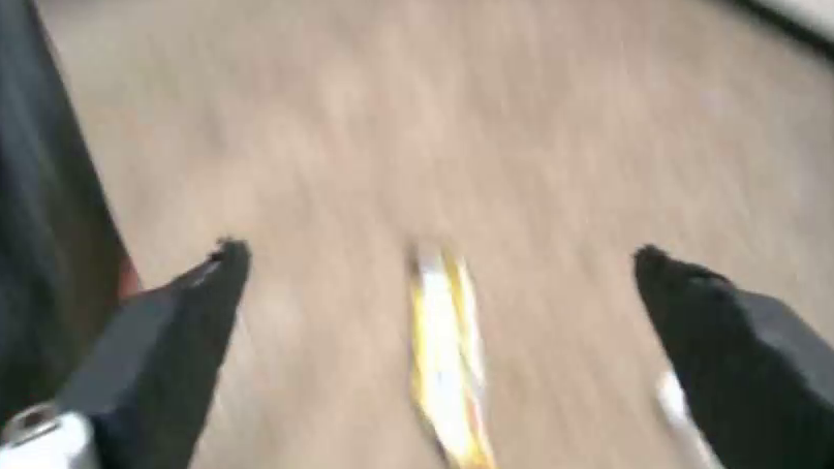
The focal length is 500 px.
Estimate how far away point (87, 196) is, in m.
0.215
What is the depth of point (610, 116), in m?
0.882
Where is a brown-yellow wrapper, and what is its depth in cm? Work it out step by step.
Position in the image: (449, 357)
Edge pixels: (411, 367), (484, 359)
Apparent span = √((484 − 411)² + (367 − 359)²) = 73 px
Real span ≈ 8.3 cm
Depth = focal length × real span / apparent span = 500 × 8.3 / 73 = 56.8 cm
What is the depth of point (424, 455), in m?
0.492
